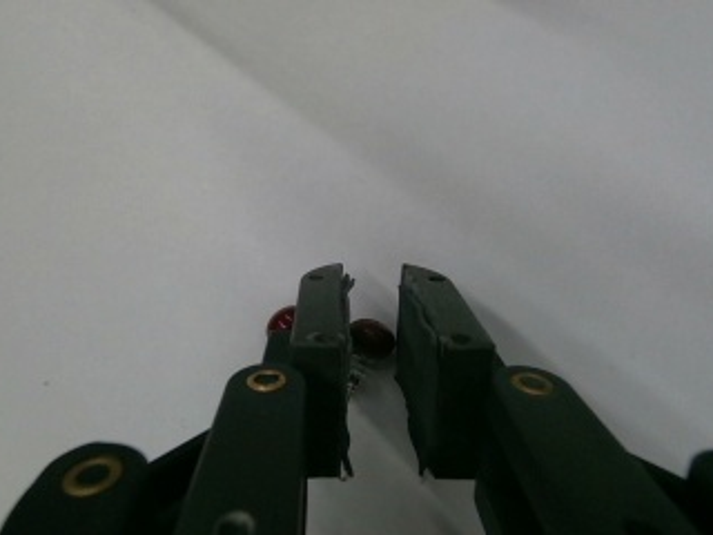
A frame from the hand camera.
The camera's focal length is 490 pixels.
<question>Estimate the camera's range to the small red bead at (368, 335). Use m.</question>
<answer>0.095 m</answer>
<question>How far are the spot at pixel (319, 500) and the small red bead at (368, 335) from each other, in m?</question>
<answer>0.042 m</answer>
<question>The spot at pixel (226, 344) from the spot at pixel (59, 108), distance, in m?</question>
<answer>0.100 m</answer>
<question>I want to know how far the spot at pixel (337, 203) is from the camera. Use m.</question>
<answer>0.133 m</answer>
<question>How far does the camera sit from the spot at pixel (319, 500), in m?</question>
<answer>0.108 m</answer>
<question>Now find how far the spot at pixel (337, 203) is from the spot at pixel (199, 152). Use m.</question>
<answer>0.045 m</answer>
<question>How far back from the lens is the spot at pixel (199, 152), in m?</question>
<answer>0.141 m</answer>
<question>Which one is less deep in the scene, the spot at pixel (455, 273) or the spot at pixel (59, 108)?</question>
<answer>the spot at pixel (455, 273)</answer>
